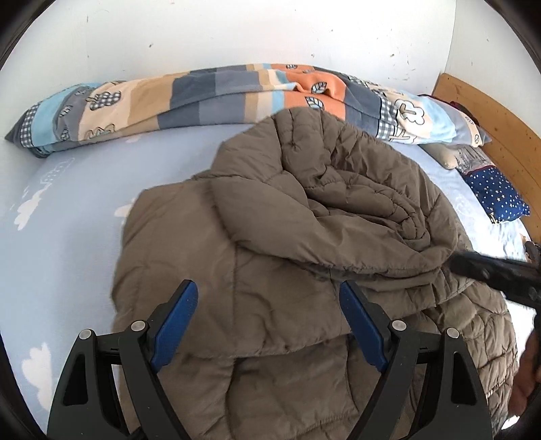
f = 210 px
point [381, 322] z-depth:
0.070 metres.
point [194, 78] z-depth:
0.402 metres.
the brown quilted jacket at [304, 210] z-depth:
0.144 metres.
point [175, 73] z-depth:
0.604 metres.
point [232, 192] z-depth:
0.153 metres.
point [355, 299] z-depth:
0.090 metres.
